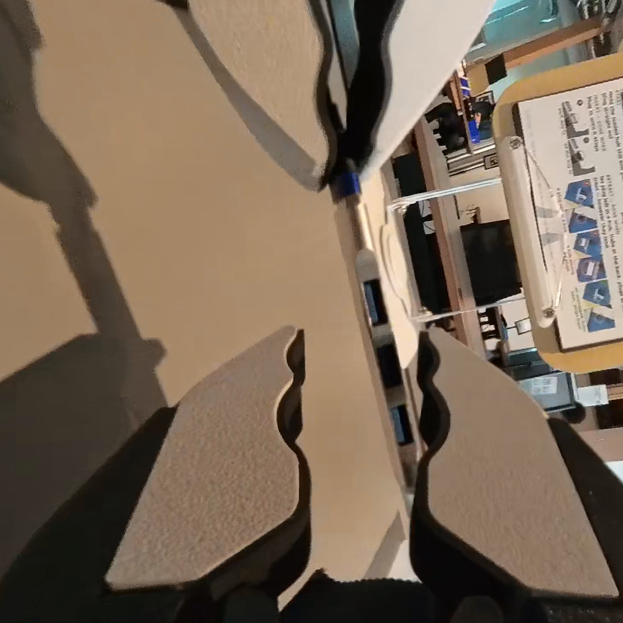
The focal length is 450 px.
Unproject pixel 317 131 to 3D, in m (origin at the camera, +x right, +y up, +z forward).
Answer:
(0.002, 0.039, 0.107)

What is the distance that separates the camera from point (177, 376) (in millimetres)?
180

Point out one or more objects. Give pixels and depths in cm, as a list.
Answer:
- hub (385, 363): 12.5 cm

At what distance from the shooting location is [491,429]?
85mm

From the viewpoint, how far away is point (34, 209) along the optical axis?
5.79 inches

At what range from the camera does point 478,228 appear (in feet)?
9.19

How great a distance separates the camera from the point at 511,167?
496 millimetres

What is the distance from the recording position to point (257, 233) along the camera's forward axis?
0.27m

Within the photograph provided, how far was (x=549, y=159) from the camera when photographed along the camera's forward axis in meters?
0.50

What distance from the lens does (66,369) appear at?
0.462 ft
